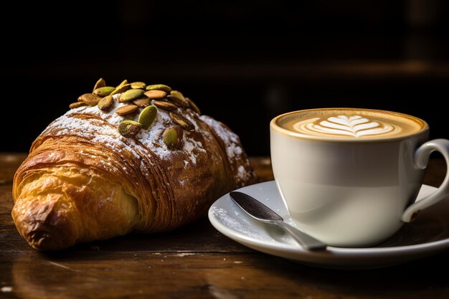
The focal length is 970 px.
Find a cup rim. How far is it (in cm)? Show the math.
Pixel: (346, 140)
Opposite edges: (270, 125), (429, 127)
Size in pixels = √((429 − 270)² + (127 − 125)²) = 159 px
Actual size ≈ 8.7 cm
Depth = focal length × actual size / size in pixels = 970 × 8.7 / 159 = 53.1 cm
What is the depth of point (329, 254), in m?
0.486
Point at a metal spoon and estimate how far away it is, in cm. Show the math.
Pixel: (274, 219)
Opposite edges: (230, 192), (322, 249)
Size in pixels = √((322 − 230)² + (249 − 192)²) = 108 px
Actual size ≈ 6.2 cm
Depth = focal length × actual size / size in pixels = 970 × 6.2 / 108 = 55.7 cm
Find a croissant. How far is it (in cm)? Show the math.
Pixel: (125, 167)
Opposite edges: (13, 197), (237, 137)
Size in pixels = √((237 − 13)² + (197 − 137)²) = 232 px
Actual size ≈ 13.6 cm
Depth = focal length × actual size / size in pixels = 970 × 13.6 / 232 = 56.9 cm
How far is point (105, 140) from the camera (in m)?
0.567
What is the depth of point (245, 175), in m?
0.649
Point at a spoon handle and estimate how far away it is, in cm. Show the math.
Pixel: (302, 237)
Opposite edges: (273, 221), (323, 249)
Size in pixels = √((323 − 273)² + (249 − 221)²) = 57 px
Actual size ≈ 2.9 cm
Depth = focal length × actual size / size in pixels = 970 × 2.9 / 57 = 49.4 cm
